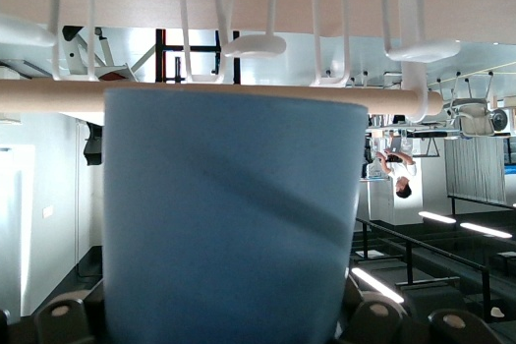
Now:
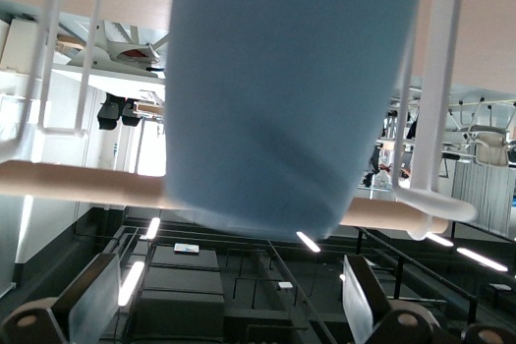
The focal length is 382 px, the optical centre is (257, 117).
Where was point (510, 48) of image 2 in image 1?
out of view
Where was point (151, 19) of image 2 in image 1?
[131, 15]
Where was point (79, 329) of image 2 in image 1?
on the gripper
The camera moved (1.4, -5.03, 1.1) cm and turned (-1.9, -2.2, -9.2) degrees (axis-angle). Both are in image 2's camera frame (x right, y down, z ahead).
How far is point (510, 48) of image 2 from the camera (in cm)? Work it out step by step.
Match in image 1: out of view, so can't triangulate
Depth by eye ≈ 43.4 cm
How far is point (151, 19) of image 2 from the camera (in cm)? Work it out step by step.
Match in image 1: (131, 15)
Lens distortion: small
With the camera's turn undone = (131, 15) rotated by (1.9, 2.2, 9.2) degrees = (165, -15)
Parallax in y = -15 - 19 = -34 px
Pixels from centre = -15 - 117 = -132 px
Depth = (focal length · move down - pixels from centre · move ahead) / parallax = (382 · (-5.03) - (-132) · 1.1) / (-34) = (-1921.46 - (-145.2)) / (-34) = -1776.26 / (-34) = 52.2 cm
